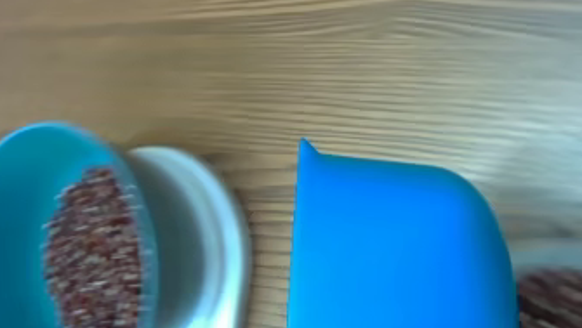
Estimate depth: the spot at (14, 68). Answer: 50.4 centimetres
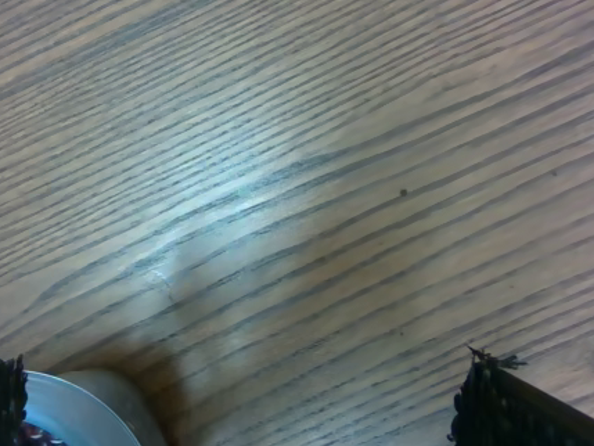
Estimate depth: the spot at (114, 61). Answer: 18.4 centimetres
